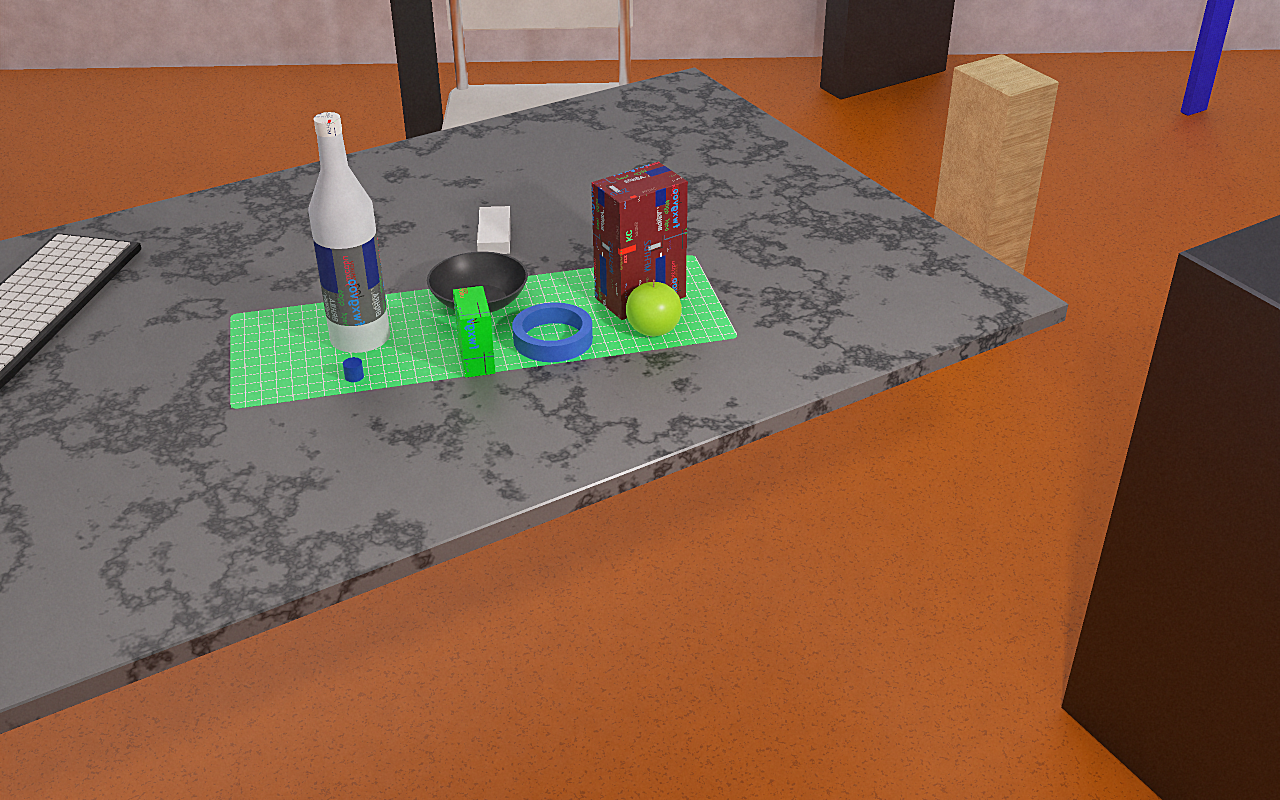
What is the depth value of the bottle seen at (346,247)? Report lengths in centimeters. Return JSON.
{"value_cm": 165}
Need depth of the cap seen at (353,369) from the camera. Report lengths in centimeters. Return JSON.
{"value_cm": 168}
Would you mind estimating how wide the bottle seen at (346,247) is? Report lengths in centimeters. Return JSON.
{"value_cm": 7}
